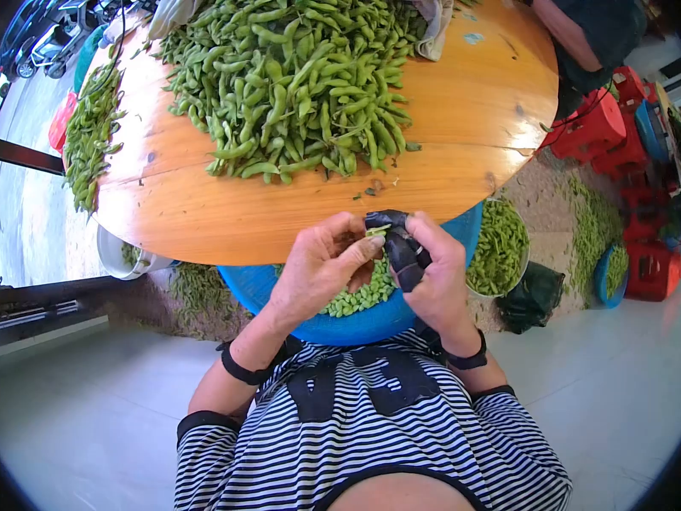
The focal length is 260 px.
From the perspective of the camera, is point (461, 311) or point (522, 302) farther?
point (522, 302)

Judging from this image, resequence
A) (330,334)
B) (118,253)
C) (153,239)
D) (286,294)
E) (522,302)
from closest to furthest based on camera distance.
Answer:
(286,294) → (153,239) → (330,334) → (118,253) → (522,302)

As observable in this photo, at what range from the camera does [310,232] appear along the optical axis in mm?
239

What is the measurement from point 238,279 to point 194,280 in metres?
0.846

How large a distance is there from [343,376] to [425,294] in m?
0.150

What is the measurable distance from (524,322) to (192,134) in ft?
4.835

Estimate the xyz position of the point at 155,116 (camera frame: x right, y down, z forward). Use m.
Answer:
(-0.290, -0.213, 0.288)

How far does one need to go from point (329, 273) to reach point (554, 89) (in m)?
0.531

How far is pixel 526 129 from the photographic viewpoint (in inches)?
11.39

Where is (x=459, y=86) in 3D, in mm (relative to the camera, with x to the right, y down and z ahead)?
(176, -241, 291)

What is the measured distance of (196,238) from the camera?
0.297 m

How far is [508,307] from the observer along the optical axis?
3.514 ft

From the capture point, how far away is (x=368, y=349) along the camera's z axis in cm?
36.2

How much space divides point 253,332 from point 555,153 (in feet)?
5.665

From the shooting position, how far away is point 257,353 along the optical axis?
254mm

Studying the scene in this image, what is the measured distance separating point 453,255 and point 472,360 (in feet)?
0.494

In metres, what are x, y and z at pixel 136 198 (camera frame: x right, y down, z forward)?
(-0.304, -0.081, 0.295)

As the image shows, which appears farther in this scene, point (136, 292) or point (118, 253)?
point (136, 292)

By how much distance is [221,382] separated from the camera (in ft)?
0.875

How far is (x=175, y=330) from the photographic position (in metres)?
1.045

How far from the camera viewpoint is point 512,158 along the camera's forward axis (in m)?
0.291

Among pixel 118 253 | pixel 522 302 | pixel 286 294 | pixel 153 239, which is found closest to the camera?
pixel 286 294
